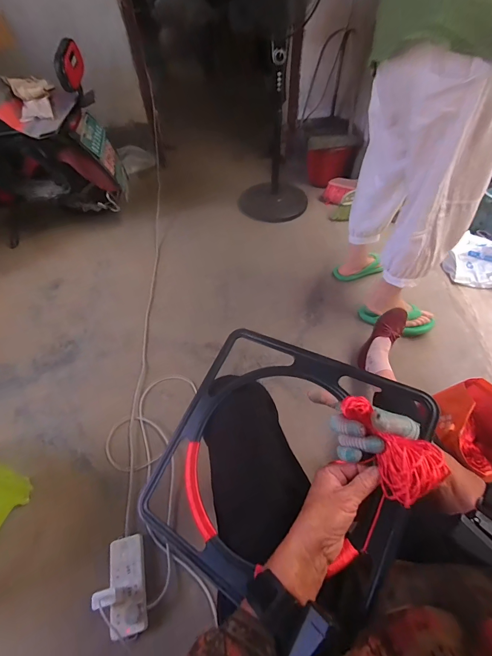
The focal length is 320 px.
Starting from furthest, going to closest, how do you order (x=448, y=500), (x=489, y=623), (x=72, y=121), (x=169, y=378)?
(x=72, y=121) > (x=169, y=378) > (x=448, y=500) > (x=489, y=623)

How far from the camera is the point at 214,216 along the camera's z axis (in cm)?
202.0

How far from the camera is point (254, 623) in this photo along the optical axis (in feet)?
1.05

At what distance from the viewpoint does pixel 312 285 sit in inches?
54.63

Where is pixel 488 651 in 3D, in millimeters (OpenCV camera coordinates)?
(170, 227, 222)

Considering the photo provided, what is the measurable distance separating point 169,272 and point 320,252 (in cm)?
75.4

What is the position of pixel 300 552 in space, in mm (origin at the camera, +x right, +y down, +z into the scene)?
(60, 245, 345)

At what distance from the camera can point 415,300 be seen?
1.34 meters

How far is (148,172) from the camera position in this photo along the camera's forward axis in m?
2.11

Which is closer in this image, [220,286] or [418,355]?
[418,355]

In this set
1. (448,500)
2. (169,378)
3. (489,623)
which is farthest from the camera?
(169,378)

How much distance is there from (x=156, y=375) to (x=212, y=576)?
822 mm

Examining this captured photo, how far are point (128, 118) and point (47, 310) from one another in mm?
1300

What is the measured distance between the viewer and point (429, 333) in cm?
122.6

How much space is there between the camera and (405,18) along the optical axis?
750 millimetres

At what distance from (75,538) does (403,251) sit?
4.262ft

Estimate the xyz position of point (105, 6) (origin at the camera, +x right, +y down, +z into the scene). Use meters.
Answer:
(-0.692, -1.580, 1.558)

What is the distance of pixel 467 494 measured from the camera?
377mm

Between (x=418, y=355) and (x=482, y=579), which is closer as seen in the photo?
(x=482, y=579)

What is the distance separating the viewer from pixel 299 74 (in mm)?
1713

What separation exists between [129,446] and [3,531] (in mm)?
365

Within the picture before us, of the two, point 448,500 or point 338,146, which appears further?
point 338,146

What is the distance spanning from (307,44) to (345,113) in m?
0.38
